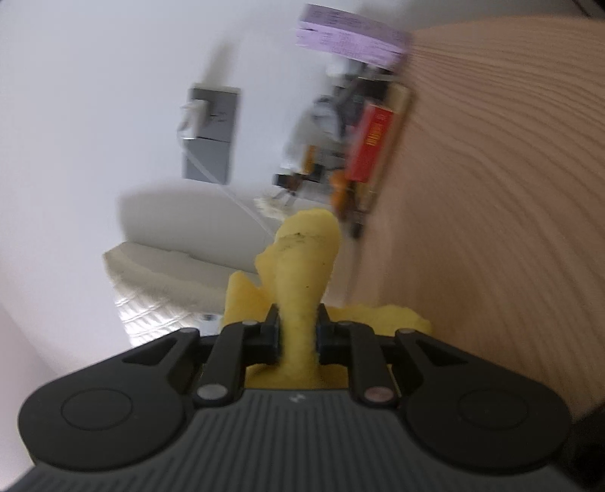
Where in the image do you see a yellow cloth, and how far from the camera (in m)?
[303,265], 0.126 m

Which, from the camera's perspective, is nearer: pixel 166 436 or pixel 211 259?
pixel 166 436

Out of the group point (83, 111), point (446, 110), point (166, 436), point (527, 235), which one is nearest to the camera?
point (166, 436)

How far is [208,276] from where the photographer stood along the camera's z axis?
567 millimetres

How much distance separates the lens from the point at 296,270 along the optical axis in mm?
124

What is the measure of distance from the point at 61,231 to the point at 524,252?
934 mm

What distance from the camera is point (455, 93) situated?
14.4 cm

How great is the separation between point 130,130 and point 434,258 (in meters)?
0.54

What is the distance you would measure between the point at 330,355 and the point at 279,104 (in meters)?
0.41

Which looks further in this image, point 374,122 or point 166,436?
point 374,122

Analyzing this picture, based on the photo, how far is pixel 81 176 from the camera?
0.51 metres

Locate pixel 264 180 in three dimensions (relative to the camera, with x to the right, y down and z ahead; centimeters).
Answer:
(-5.5, -11.1, 49.1)

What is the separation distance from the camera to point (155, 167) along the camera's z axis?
0.49 m

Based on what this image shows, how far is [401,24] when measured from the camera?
0.30m

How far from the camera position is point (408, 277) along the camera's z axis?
177 mm

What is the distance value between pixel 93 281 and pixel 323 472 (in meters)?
0.95

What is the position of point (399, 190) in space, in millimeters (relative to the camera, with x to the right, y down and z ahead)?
(87, -44, 222)

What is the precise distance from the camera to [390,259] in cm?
21.3
